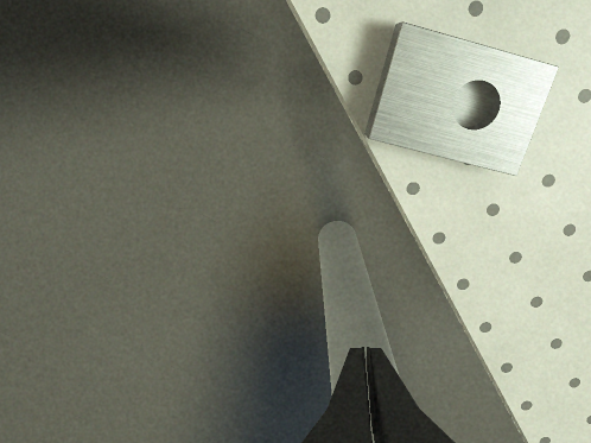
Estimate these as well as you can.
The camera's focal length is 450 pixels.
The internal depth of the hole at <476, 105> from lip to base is 1.3 cm.
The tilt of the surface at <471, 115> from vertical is 90 deg.
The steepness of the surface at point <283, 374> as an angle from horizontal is 0 deg.
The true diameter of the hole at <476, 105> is 3.1 cm.
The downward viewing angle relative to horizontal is 70 deg.
